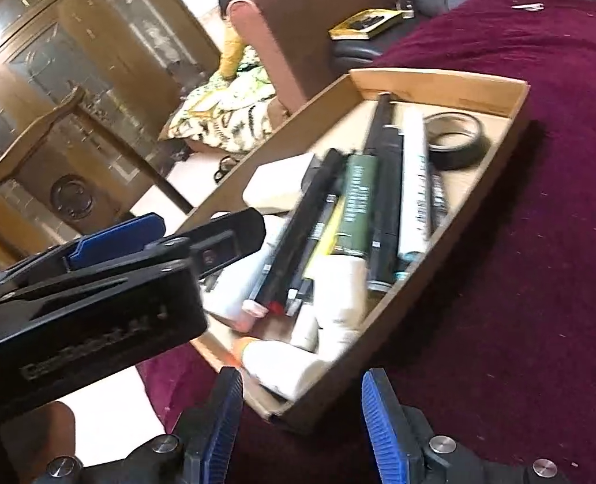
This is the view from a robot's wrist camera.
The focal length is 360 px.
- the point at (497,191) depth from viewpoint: 203 millimeters
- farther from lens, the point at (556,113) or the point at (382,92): the point at (382,92)
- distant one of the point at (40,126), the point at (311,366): the point at (40,126)
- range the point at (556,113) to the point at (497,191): 118 millimeters
